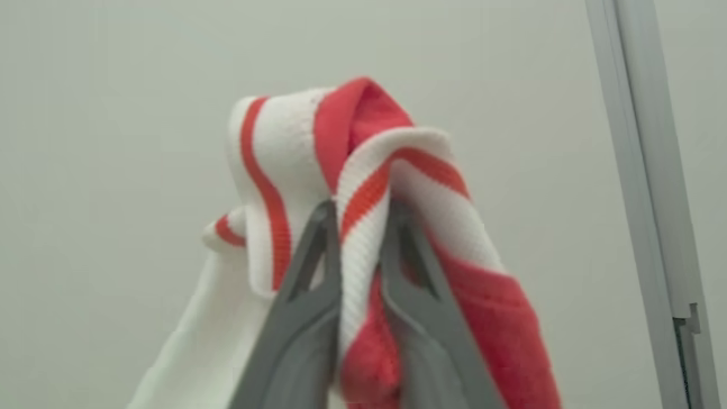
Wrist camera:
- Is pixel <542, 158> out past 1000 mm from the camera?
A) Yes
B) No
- B)
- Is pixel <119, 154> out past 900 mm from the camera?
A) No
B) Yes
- A)
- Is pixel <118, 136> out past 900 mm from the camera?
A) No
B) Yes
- A)
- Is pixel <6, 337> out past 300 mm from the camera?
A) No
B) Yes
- B)
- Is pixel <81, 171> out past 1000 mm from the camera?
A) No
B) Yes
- A)
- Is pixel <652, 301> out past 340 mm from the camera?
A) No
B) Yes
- B)
